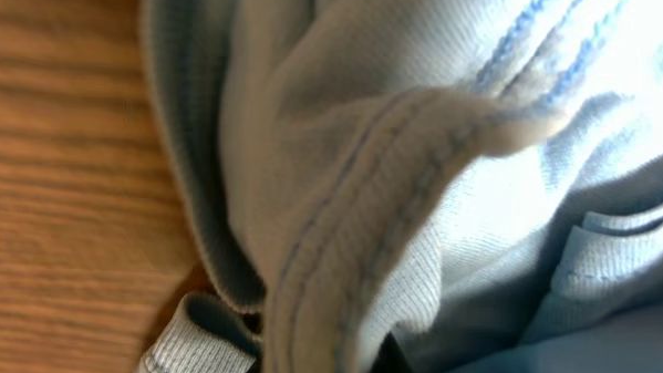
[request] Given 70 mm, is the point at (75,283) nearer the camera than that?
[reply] no
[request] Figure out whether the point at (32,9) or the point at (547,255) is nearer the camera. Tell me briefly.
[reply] The point at (32,9), it seems.
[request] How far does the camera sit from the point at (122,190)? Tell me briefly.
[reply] Maybe 85 mm.
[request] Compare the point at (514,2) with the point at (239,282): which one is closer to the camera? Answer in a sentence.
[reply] That's the point at (514,2).
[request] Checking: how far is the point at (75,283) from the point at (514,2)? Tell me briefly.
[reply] Around 121 mm, point to point.
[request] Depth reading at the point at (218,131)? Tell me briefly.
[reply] Roughly 81 mm.
